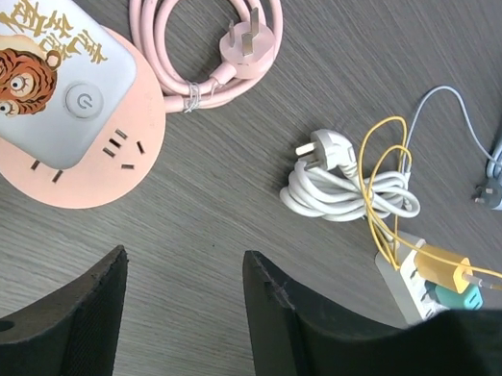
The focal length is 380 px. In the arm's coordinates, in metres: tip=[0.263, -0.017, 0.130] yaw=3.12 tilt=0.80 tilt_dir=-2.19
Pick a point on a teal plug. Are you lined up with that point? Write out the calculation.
Teal plug: at (469, 300)
Spot straight below the gripper: (114, 206)
Gap right in the image ≈ 0.370 m
Gap up in the image ≈ -0.141 m
Image right, in the arm's axes = (cos(yaw), sin(yaw)) = (cos(3.12), sin(3.12)) = (-1.000, 0.022)
Image up, in the arm's axes = (-sin(yaw), cos(yaw)) = (-0.022, -1.000)
Move = gap right · image right + gap up · image up = 0.370 · (-1.000, 0.022) + (-0.141) · (-0.022, -1.000) = (-0.367, 0.149) m
New position = tip + move = (0.263, -0.017) + (-0.367, 0.149) = (-0.104, 0.132) m
Length of the move = √((-0.367)² + 0.149²) = 0.396 m
Lined up (within 0.02 m)? 0.396 ≥ 0.02, so no
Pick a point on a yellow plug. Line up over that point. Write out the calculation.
Yellow plug: at (443, 274)
Spot straight below the gripper: (114, 206)
Gap right in the image ≈ 0.337 m
Gap up in the image ≈ -0.109 m
Image right, in the arm's axes = (cos(yaw), sin(yaw)) = (cos(3.12), sin(3.12)) = (-1.000, 0.022)
Image up, in the arm's axes = (-sin(yaw), cos(yaw)) = (-0.022, -1.000)
Move = gap right · image right + gap up · image up = 0.337 · (-1.000, 0.022) + (-0.109) · (-0.022, -1.000) = (-0.335, 0.116) m
New position = tip + move = (0.263, -0.017) + (-0.335, 0.116) = (-0.072, 0.099) m
Length of the move = √((-0.335)² + 0.116²) = 0.355 m
Lined up before moving (within 0.02 m)? 0.355 ≥ 0.02, so no
